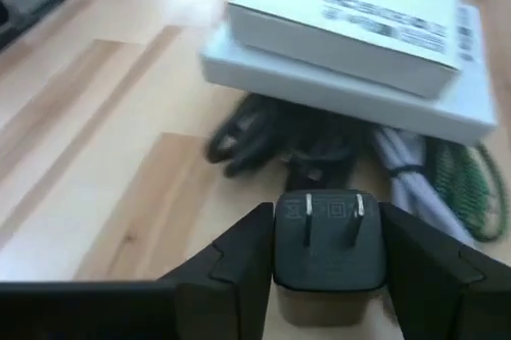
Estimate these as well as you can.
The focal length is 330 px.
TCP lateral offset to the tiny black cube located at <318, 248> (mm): 4 to the left
